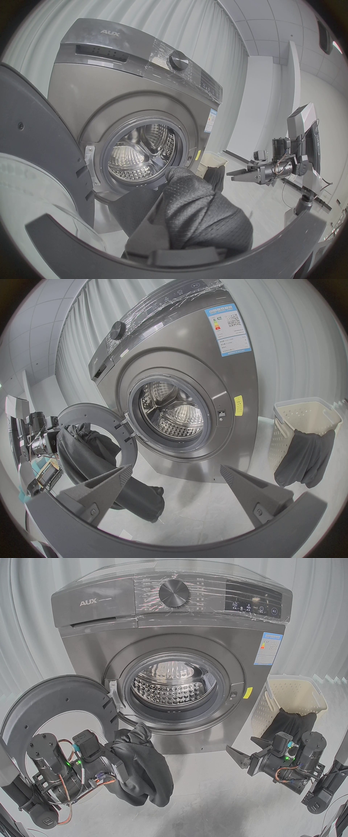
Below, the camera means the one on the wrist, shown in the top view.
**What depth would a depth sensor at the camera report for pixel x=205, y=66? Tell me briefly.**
Approximately 0.932 metres.

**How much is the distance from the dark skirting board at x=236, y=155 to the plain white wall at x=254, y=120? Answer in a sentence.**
They're about 0.995 metres apart.

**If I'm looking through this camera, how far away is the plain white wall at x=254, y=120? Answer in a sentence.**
It's roughly 1.821 metres from the lens.

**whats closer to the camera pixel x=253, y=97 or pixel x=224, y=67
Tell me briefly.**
Looks like pixel x=224, y=67.

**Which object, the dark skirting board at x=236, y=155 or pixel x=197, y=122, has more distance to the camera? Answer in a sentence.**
I think the dark skirting board at x=236, y=155.

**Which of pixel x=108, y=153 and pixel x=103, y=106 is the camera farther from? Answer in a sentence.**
I think pixel x=108, y=153.

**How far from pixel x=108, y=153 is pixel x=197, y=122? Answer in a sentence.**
I'd say 0.328 metres.

